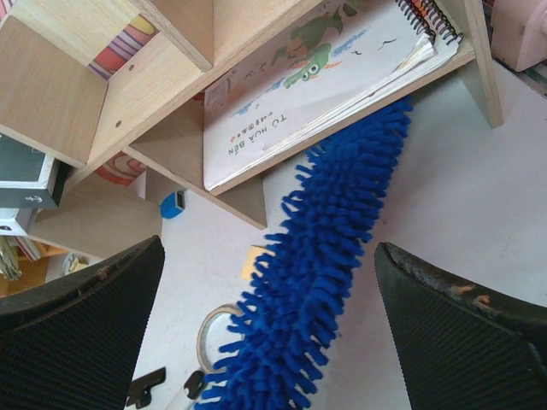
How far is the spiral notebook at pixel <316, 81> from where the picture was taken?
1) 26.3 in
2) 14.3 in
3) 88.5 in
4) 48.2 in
2)
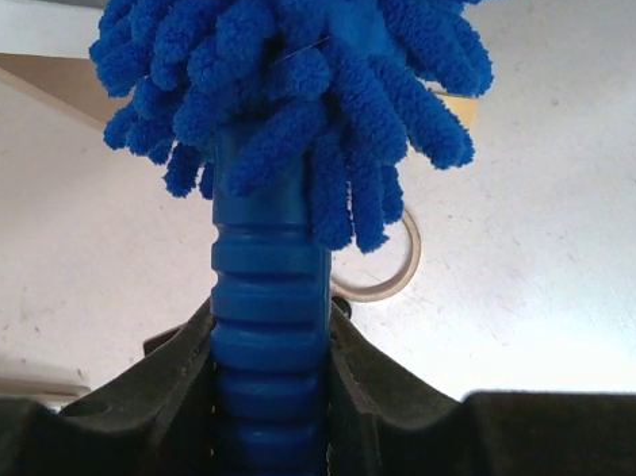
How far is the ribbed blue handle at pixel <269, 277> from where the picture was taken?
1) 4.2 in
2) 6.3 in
1)
